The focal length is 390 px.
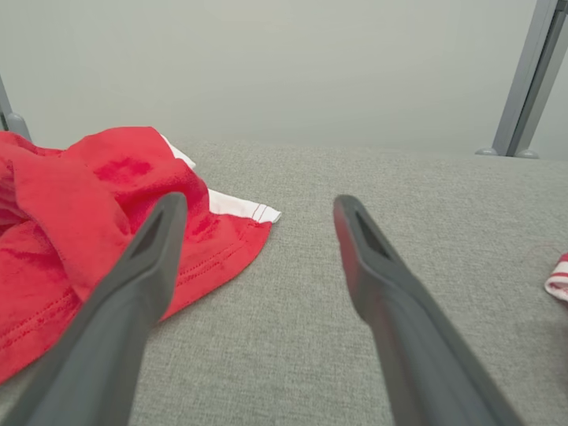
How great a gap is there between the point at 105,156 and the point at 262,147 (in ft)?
0.527

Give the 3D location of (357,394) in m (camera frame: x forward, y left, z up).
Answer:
(0.188, -0.034, -0.085)

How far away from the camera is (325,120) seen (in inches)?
27.67

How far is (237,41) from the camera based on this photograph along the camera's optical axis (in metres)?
0.643

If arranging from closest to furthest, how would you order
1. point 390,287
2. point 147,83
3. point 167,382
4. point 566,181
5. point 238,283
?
point 390,287
point 167,382
point 238,283
point 566,181
point 147,83

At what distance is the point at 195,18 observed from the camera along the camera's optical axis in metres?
0.631

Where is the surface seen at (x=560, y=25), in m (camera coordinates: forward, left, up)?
(0.563, -0.421, 0.284)

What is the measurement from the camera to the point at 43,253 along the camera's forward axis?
0.207m

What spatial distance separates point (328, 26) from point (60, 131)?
24.36 inches

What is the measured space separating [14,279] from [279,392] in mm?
150

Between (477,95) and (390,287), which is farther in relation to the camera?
(477,95)

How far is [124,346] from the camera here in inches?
2.68

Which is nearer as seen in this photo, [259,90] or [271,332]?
[271,332]

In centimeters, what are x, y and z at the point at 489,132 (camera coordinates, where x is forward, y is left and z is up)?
(66.8, -35.8, 14.0)

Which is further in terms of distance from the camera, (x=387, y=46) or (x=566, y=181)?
(x=387, y=46)

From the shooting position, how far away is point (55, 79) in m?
0.743

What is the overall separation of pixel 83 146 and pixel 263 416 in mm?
280

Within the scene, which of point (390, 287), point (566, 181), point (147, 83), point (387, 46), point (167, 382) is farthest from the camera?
point (147, 83)

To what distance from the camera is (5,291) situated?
19.5 centimetres

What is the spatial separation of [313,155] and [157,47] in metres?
0.449

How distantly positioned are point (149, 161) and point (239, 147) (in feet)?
0.396

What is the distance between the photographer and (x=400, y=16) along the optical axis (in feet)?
1.907

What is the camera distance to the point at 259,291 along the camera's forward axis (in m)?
0.236
